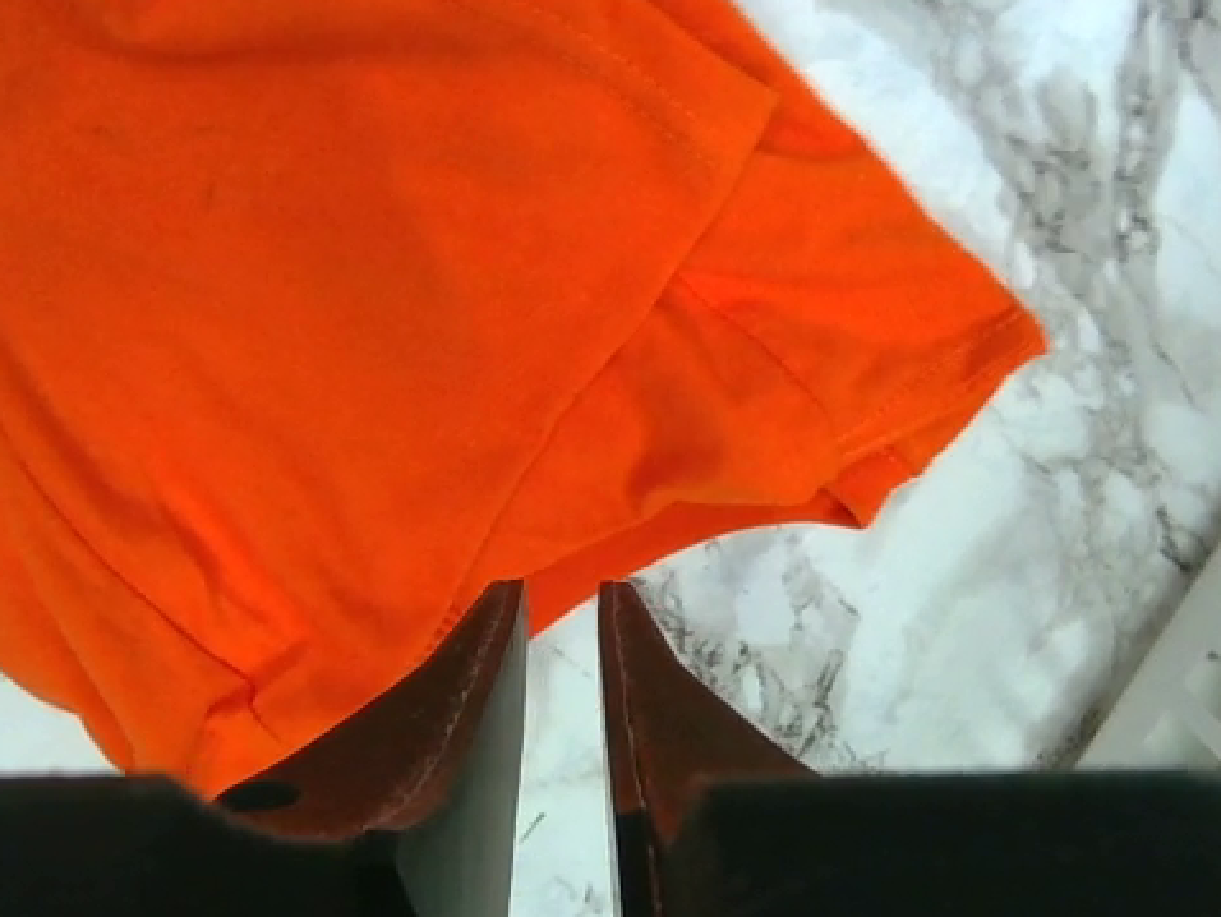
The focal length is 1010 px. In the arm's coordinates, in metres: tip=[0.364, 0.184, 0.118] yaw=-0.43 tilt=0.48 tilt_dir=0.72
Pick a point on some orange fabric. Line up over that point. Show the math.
Orange fabric: pixel (302, 249)
Spot straight below the gripper: (493, 395)
Error right in the image ≈ -0.037 m
Error up in the image ≈ 0.036 m
Image right, in the arm's axes = (cos(yaw), sin(yaw)) = (cos(-0.43), sin(-0.43)) = (0.909, -0.417)
Image up, in the arm's axes = (-sin(yaw), cos(yaw)) = (0.417, 0.909)
Move = error right · image right + error up · image up = -0.037 · (0.909, -0.417) + 0.036 · (0.417, 0.909) = (-0.019, 0.048) m
Target = tip + move = (0.364, 0.184) + (-0.019, 0.048) = (0.345, 0.232) m
Distance to move = √((-0.019)² + 0.048²) = 0.052 m
Lined up before the move (within 0.02 m)? 0.052 ≥ 0.02, so no
